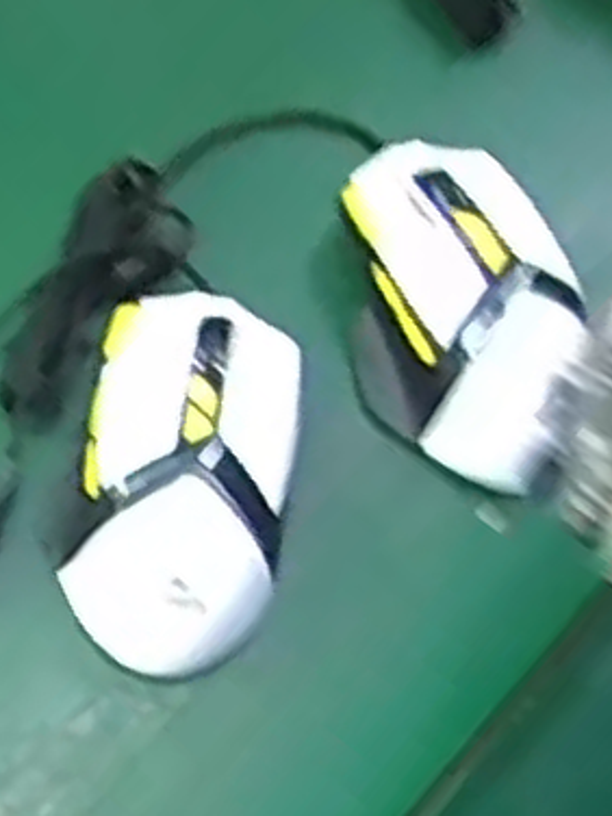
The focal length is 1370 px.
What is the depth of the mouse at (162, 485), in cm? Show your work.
Endpoints: (213, 292), (138, 676)
Real span ≈ 12.1 cm
Span in the image = sqrt((213 - 138)^2 + (676 - 292)^2) = 391 px
Depth = focal length * real span / span in the image = 1370 * 12.1 / 391 = 42.4 cm
